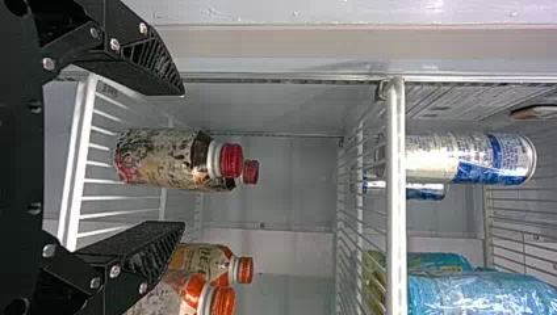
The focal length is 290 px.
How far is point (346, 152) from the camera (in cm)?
52.9
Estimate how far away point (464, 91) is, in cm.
30.8
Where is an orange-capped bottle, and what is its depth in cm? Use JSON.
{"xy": [209, 259], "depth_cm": 40.3}
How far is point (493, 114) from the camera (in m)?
0.39
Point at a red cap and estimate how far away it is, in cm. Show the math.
Pixel: (233, 154)
Edges: (231, 143), (231, 177)
Size in the image = 177 - 143 = 34 px
Physical size ≈ 3.7 cm
Distance from the camera = focal length * physical size / size in the image = 290 * 3.7 / 34 = 31.6 cm
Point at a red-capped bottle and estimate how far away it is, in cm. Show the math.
Pixel: (167, 158)
Edges: (115, 152), (242, 164)
Size in the image = sqrt((242 - 115)^2 + (164 - 152)^2) = 128 px
Physical size ≈ 13.5 cm
Distance from the camera = focal length * physical size / size in the image = 290 * 13.5 / 128 = 30.6 cm
